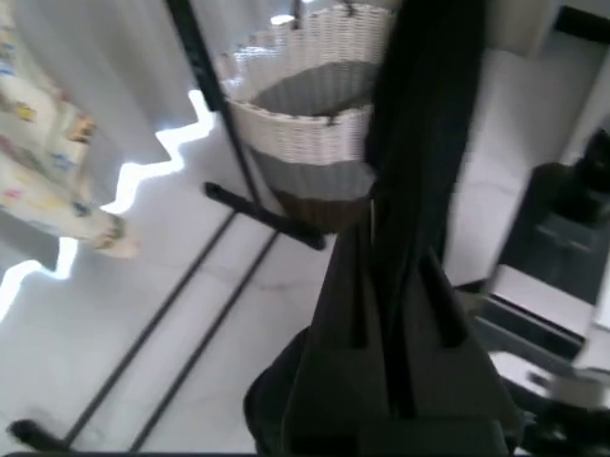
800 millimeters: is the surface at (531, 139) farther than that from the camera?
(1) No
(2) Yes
2
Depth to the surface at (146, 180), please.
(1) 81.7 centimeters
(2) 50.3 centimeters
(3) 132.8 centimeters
3
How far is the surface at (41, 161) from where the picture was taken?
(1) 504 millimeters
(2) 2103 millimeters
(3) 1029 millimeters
1
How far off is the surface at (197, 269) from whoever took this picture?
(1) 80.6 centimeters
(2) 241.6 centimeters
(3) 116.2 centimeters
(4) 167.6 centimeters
3
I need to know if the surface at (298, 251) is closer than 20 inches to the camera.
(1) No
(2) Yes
1
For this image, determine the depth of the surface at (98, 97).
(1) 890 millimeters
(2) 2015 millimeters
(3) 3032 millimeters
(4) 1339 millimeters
4
